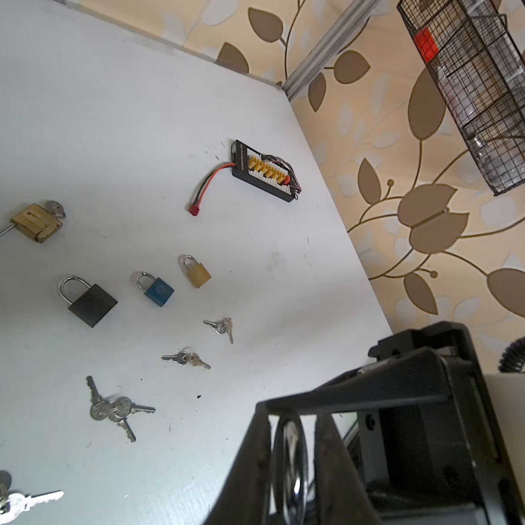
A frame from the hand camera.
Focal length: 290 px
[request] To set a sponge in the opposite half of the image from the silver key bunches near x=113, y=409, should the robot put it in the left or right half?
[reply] right
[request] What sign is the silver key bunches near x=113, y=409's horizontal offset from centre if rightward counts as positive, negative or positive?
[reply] negative
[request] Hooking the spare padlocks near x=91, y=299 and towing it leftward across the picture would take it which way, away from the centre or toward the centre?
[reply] away from the centre
